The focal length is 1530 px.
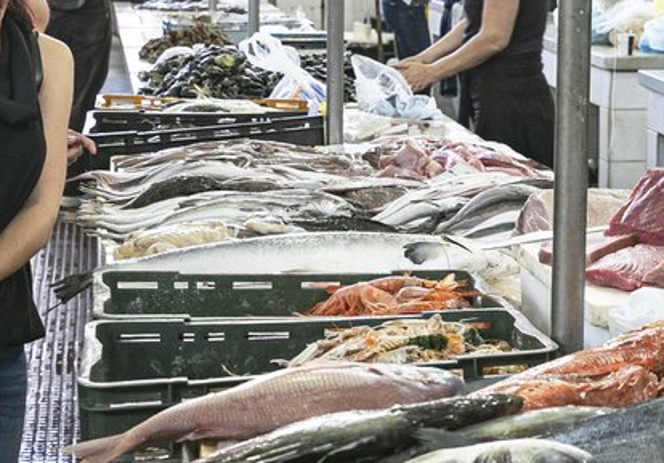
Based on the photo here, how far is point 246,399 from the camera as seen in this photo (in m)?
2.30

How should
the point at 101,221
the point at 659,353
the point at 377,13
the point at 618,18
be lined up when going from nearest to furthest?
the point at 659,353
the point at 101,221
the point at 618,18
the point at 377,13

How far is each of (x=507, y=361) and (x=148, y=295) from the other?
0.88 metres

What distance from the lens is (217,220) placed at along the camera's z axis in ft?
13.7

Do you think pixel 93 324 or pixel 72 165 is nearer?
pixel 93 324

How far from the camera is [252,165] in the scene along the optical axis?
15.9 ft

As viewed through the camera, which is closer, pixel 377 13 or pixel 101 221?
pixel 101 221

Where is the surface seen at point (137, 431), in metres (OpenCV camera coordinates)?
(-0.28, 0.29, 2.27)

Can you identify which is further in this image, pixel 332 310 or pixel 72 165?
pixel 72 165

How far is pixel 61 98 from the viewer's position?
2.82m

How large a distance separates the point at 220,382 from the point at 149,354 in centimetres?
36

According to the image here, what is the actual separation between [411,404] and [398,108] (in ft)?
13.5

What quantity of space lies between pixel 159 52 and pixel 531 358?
18.9 ft

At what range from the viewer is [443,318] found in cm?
291

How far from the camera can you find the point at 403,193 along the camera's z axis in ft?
14.8

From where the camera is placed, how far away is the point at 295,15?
37.4 feet

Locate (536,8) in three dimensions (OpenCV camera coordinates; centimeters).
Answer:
(84, -92, 625)

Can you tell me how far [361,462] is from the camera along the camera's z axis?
6.61 feet

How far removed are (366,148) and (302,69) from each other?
1652 millimetres

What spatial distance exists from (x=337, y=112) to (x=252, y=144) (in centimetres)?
52

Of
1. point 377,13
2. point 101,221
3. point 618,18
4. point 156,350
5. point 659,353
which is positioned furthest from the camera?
point 377,13

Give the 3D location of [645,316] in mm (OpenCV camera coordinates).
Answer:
(536, 146, 2606)

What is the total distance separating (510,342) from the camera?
2.87m
